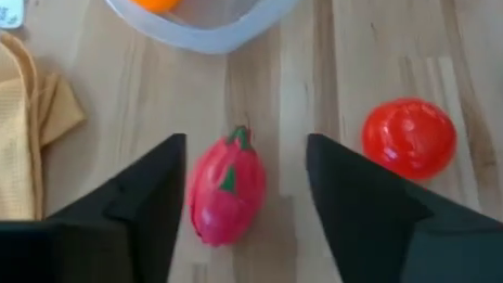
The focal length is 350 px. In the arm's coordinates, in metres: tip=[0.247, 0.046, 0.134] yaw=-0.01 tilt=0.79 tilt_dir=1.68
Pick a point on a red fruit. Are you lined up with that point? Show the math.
Red fruit: at (227, 179)
Where the gripper would land if it went straight down: (261, 200)
Error right in the image ≈ -0.019 m
Error up in the image ≈ 0.010 m
Image right, in the arm's axes = (cos(yaw), sin(yaw)) = (cos(-0.01), sin(-0.01)) = (1.000, -0.010)
Image up, in the arm's axes = (-sin(yaw), cos(yaw)) = (0.010, 1.000)
Move = error right × image right + error up × image up = -0.019 × (1.000, -0.010) + 0.010 × (0.010, 1.000) = (-0.019, 0.010) m
New position = tip + move = (0.247, 0.046) + (-0.019, 0.010) = (0.228, 0.056) m
Distance to move = √((-0.019)² + 0.010²) = 0.021 m
Lined up (within 0.02 m)? 0.021 ≥ 0.02, so no
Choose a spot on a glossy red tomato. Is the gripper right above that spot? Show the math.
Glossy red tomato: at (410, 137)
Where the gripper would land if it went straight down: (261, 200)
Error right in the image ≈ 0.092 m
Error up in the image ≈ 0.035 m
Image right, in the arm's axes = (cos(yaw), sin(yaw)) = (cos(-0.01), sin(-0.01)) = (1.000, -0.010)
Image up, in the arm's axes = (-sin(yaw), cos(yaw)) = (0.010, 1.000)
Move = error right × image right + error up × image up = 0.092 × (1.000, -0.010) + 0.035 × (0.010, 1.000) = (0.092, 0.034) m
New position = tip + move = (0.247, 0.046) + (0.092, 0.034) = (0.339, 0.080) m
Distance to move = √(0.092² + 0.034²) = 0.098 m
Lined up (within 0.02 m)? 0.098 ≥ 0.02, so no
